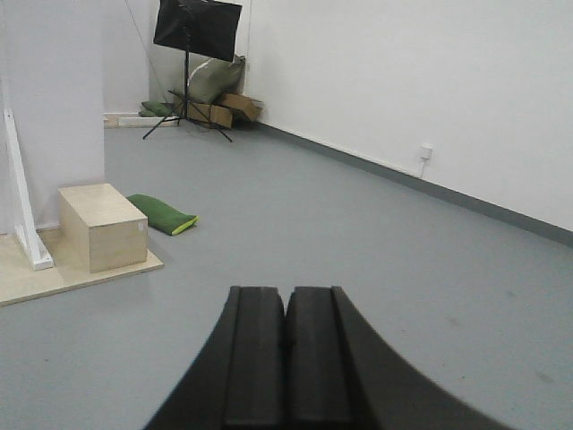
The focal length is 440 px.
How far off is the surface at 500,33 from the surface at 545,392? Round it. Tell me briefly. roughly 2.3 metres
How far off is the surface at 25,393 from the surface at 415,249? Round it. Tell me briefly. roughly 1.9 metres
How far off is the surface at 247,163 from the surface at 512,15? Round it. Tell me briefly. roughly 2.1 metres
